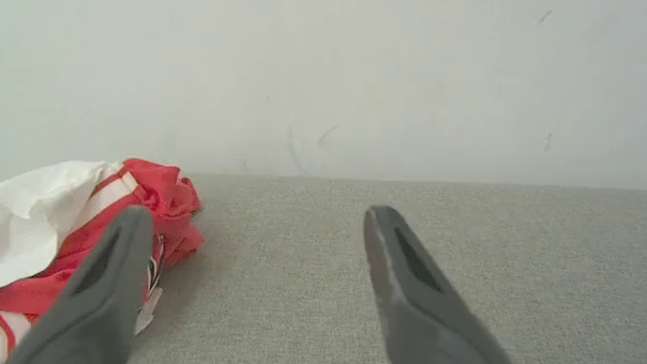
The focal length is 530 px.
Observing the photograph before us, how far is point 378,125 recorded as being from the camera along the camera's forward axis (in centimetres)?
56.3

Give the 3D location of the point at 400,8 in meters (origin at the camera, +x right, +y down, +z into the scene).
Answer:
(0.071, -0.162, 0.487)

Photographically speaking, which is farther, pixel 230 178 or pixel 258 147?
pixel 258 147

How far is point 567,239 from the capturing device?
35.7 centimetres

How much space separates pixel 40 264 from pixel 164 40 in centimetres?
32.4

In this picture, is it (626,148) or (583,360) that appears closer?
(583,360)

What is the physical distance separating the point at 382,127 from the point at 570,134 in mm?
188

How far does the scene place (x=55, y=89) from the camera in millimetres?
565

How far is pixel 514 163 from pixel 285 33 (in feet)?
0.92

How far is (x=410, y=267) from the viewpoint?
86 millimetres

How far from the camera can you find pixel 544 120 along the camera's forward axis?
1.785 ft

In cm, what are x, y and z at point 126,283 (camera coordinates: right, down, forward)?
(-3.3, 1.7, 8.6)

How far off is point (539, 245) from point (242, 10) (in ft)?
1.10

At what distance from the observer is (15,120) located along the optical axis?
1.943ft

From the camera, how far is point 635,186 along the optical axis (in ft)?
1.90

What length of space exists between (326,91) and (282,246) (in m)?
0.23

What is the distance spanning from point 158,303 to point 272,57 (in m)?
0.29

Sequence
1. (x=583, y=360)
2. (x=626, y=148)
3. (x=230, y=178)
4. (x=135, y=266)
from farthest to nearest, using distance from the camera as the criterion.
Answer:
(x=626, y=148) > (x=230, y=178) > (x=583, y=360) > (x=135, y=266)

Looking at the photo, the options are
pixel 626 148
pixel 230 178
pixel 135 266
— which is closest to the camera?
pixel 135 266

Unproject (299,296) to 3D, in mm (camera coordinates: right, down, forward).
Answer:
(-15, 69, 325)

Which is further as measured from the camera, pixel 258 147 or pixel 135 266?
pixel 258 147

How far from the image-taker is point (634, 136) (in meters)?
0.55

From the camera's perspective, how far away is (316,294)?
0.33 meters
